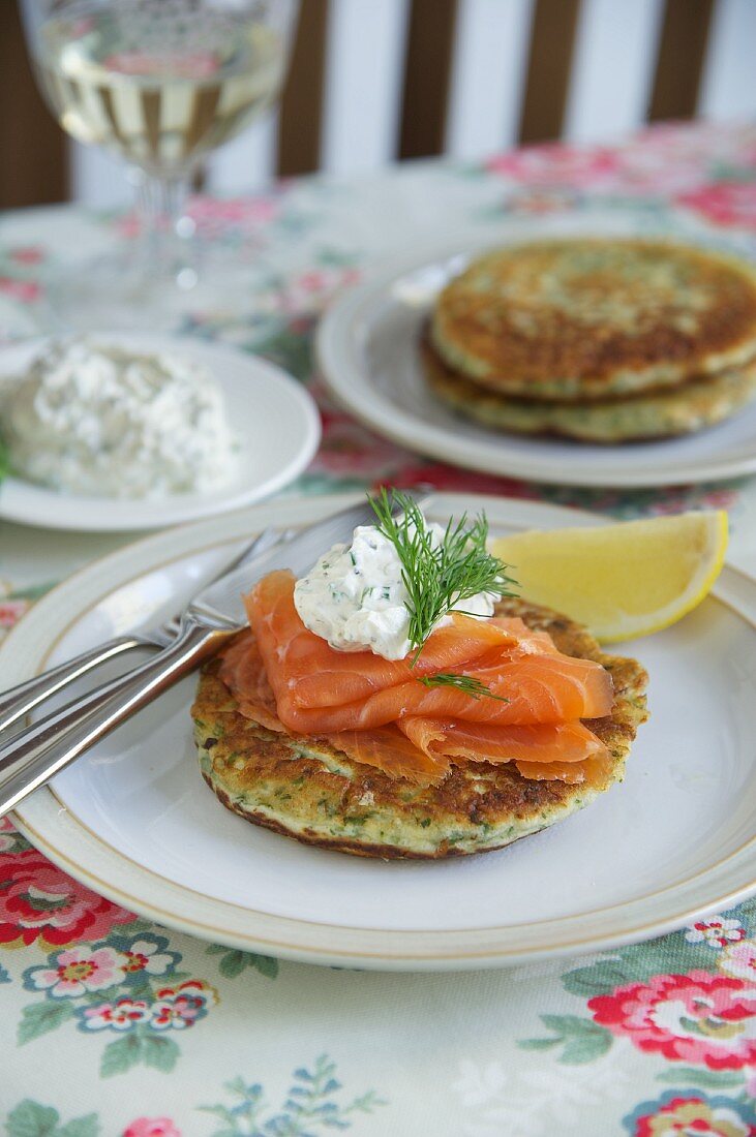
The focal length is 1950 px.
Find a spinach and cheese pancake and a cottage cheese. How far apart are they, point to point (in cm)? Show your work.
Spinach and cheese pancake: at (397, 803), depth ≈ 49.1 cm
Cottage cheese: at (365, 597), depth ≈ 51.9 cm
Gap across the image ≈ 5.2 cm
Depth gap = 51.9 - 49.1 = 2.8 cm
Total distance = √(gap across the image² + depth gap²) = √(5.2² + 2.8²) = 5.9 cm
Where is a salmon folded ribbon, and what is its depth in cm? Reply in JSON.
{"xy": [421, 711], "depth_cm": 51.3}
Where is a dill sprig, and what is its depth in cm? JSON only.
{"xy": [437, 563], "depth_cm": 53.1}
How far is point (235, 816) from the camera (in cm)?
51.3
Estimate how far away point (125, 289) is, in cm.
85.7
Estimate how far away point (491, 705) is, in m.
0.514
